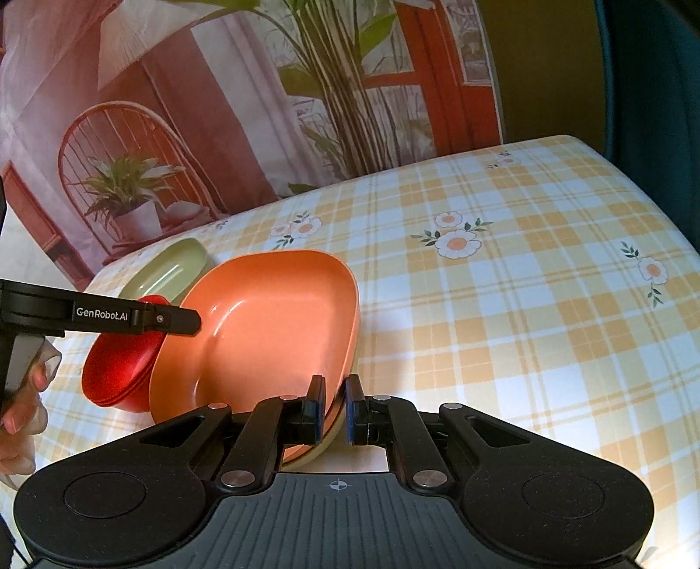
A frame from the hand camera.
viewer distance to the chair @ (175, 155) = 49.1 cm
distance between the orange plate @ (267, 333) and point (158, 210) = 54.1 cm
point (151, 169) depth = 51.2 cm
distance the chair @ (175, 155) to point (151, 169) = 6.8 cm
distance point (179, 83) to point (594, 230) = 58.0 cm
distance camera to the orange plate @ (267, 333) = 21.0 cm
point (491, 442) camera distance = 7.2 cm
